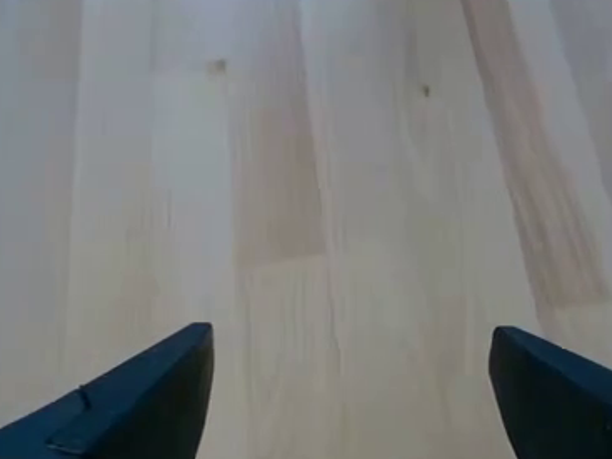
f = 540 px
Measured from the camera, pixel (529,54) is 0.30 metres away.
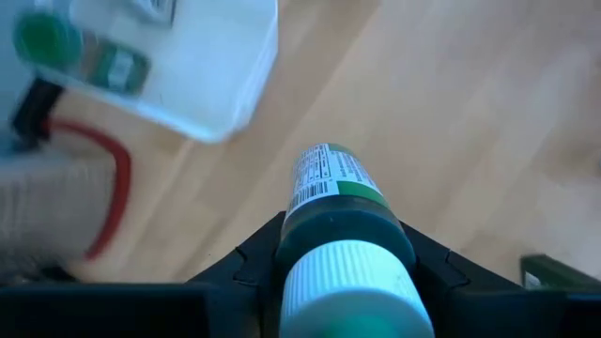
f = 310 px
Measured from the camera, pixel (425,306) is 0.07 metres away.
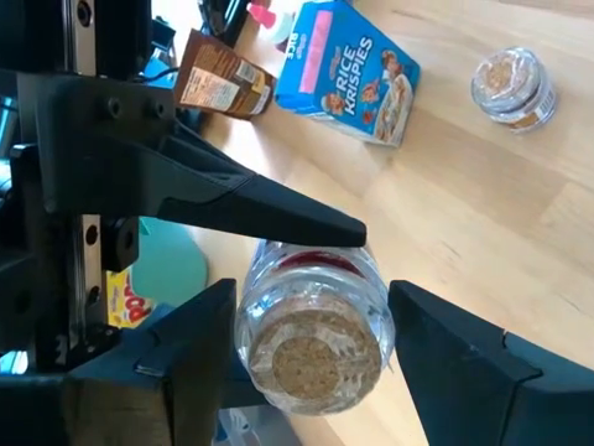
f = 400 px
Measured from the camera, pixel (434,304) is 0.09 metres away.
